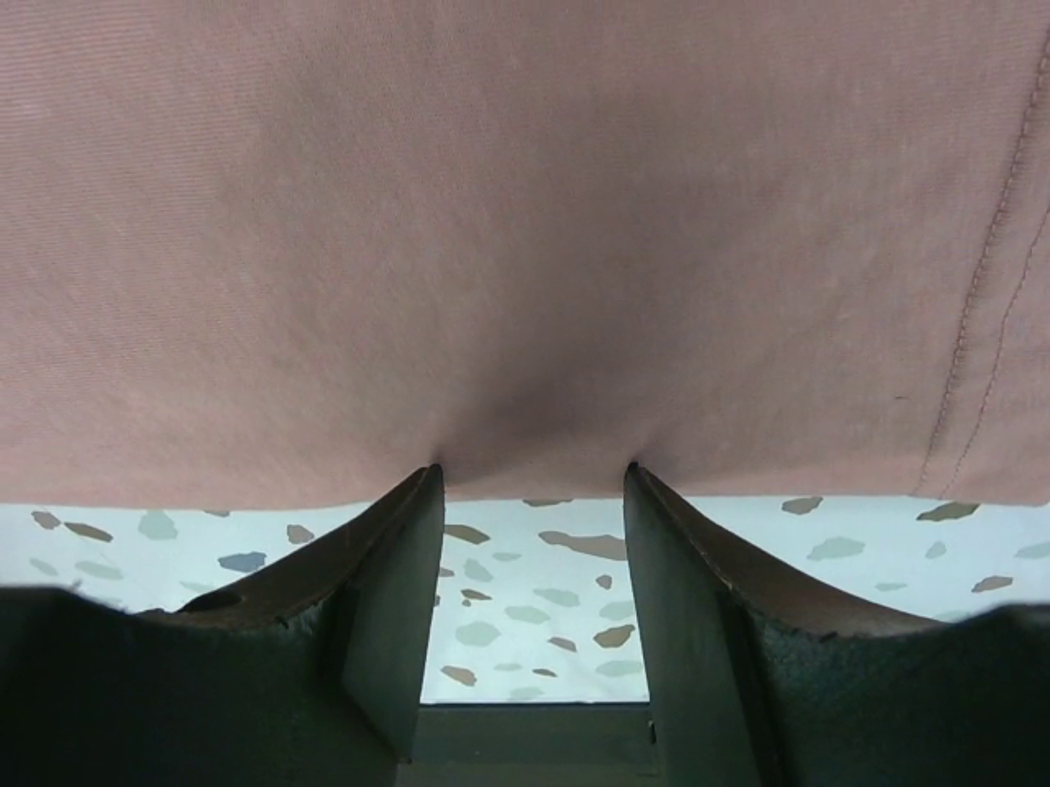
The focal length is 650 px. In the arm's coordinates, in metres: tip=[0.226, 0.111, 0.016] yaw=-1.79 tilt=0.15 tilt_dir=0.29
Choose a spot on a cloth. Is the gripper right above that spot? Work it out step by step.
Cloth: pixel (525, 213)
Spot straight below the gripper: (534, 461)
Error right in the image ≈ -0.002 m
Error up in the image ≈ 0.062 m
Image right, in the arm's axes = (cos(yaw), sin(yaw)) = (cos(-1.79), sin(-1.79)) = (-0.217, -0.976)
Image up, in the arm's axes = (-sin(yaw), cos(yaw)) = (0.976, -0.217)
Move = error right × image right + error up × image up = -0.002 × (-0.217, -0.976) + 0.062 × (0.976, -0.217) = (0.061, -0.012) m
Goal = tip + move = (0.226, 0.111) + (0.061, -0.012) = (0.287, 0.099) m
Distance to move = √(0.061² + (-0.012)²) = 0.062 m
Lined up (within 0.02 m)? 0.062 ≥ 0.02, so no
